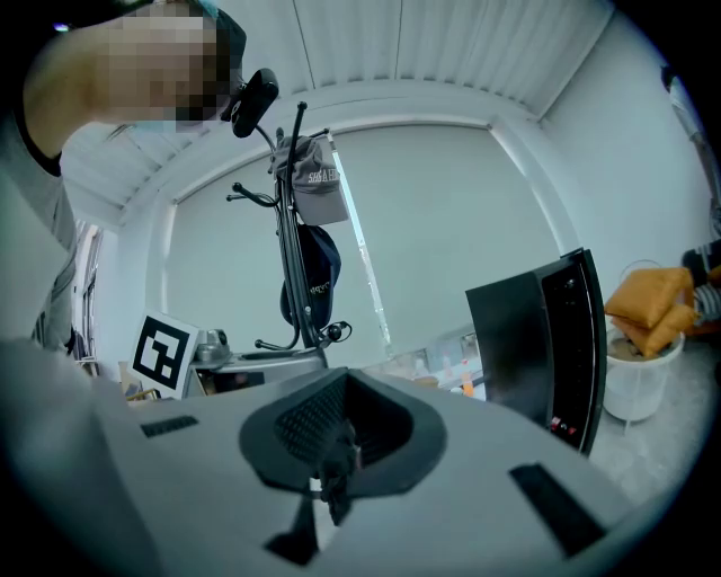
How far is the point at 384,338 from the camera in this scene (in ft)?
3.024

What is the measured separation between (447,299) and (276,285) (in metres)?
1.022

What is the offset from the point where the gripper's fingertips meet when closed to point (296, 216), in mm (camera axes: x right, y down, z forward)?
(-126, -221, 272)

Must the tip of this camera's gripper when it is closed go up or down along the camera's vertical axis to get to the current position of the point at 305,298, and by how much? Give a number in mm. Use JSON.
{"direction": "up", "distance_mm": 32}

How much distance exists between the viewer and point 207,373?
0.122 m

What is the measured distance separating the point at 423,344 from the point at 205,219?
6.119 ft

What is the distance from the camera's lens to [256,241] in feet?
3.376

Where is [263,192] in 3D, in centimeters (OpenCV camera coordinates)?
(-67.1, -71.5, 109.3)

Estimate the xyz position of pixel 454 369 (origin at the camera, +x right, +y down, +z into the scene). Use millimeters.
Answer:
(681, 545, 978)

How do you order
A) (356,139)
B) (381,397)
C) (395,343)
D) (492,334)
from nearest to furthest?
(381,397) < (492,334) < (395,343) < (356,139)

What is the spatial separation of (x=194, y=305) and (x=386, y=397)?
150.9 cm

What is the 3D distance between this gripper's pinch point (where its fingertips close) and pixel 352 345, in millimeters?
867

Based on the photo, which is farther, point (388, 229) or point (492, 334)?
point (388, 229)

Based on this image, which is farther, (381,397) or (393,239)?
(393,239)

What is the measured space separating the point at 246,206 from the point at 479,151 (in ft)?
6.731

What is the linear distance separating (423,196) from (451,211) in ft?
0.711

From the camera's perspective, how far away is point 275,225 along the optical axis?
1038 mm

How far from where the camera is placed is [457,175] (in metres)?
1.054

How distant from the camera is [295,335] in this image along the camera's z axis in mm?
341

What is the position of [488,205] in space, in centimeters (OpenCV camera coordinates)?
(101.5, -61.5, 100.6)

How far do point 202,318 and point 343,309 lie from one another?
102.4cm

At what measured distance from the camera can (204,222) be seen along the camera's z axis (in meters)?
1.099

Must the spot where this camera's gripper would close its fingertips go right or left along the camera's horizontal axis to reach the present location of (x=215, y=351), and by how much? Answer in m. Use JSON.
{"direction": "left", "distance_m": 0.138}

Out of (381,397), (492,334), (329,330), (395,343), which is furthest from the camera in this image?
(395,343)

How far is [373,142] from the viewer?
1129 mm

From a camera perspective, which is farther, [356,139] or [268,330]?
[356,139]

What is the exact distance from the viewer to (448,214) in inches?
39.54
